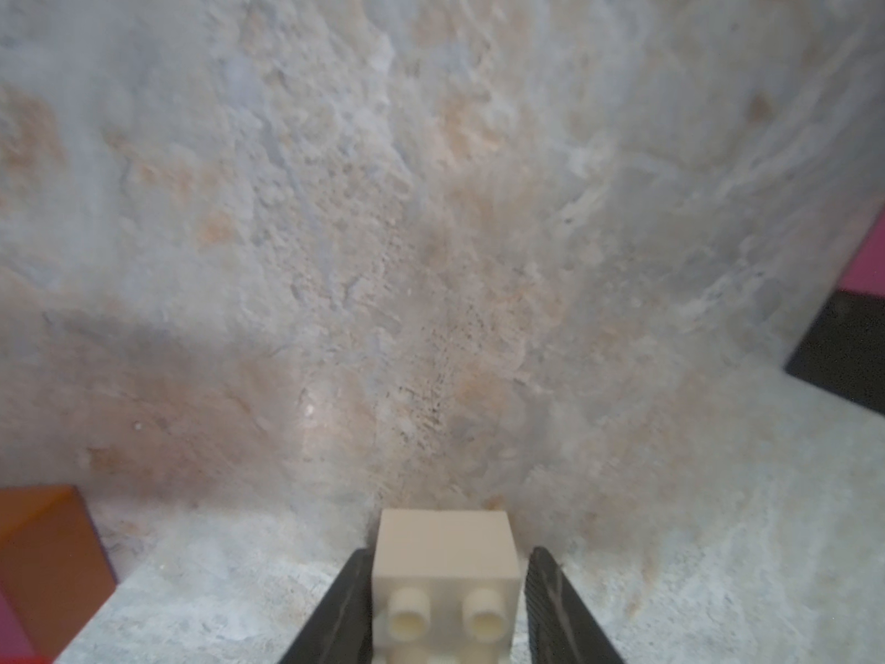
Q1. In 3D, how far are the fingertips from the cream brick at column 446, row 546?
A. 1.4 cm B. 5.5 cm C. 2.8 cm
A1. A.

